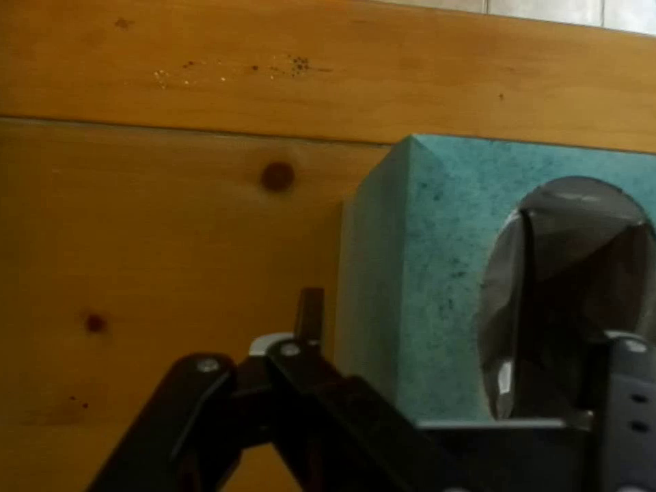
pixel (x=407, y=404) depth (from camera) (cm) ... 15.2
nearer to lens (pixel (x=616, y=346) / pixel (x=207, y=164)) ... pixel (x=616, y=346)
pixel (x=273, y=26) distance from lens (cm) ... 28.4
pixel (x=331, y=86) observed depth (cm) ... 28.7
